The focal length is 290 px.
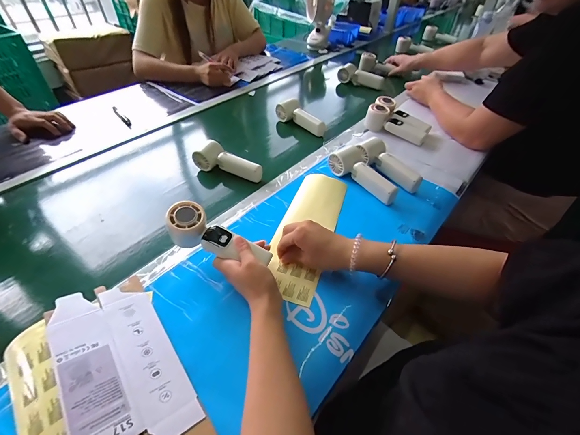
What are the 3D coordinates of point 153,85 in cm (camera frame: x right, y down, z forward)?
(-50.4, -48.6, 105.9)

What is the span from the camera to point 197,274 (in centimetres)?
45.8

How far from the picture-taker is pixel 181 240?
43.4 cm

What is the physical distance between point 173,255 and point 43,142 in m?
0.621

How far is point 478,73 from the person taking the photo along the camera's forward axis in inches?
41.67

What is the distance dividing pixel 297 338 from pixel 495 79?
4.166 ft

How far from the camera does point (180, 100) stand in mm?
960

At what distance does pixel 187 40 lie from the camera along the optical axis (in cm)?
117.7

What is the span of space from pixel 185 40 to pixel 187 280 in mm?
1124

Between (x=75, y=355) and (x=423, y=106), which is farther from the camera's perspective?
(x=423, y=106)

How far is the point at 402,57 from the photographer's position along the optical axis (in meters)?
1.118

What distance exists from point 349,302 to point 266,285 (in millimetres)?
141

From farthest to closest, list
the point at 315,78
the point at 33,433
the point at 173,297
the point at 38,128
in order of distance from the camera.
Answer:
1. the point at 315,78
2. the point at 38,128
3. the point at 173,297
4. the point at 33,433

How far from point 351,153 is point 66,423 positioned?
1.976ft

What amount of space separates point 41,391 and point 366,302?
1.351 ft

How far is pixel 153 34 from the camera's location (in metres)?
1.098

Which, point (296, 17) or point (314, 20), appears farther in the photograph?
point (296, 17)

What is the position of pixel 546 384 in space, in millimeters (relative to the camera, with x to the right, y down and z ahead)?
(192, 125, 215)

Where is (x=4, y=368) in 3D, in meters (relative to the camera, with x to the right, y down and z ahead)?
(-0.354, 0.187, 0.356)

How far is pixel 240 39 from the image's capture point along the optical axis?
4.450 feet

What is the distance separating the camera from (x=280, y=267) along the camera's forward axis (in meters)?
0.471

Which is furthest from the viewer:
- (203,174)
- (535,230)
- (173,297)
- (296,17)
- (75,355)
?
(296,17)

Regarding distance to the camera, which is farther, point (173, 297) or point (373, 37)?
point (373, 37)
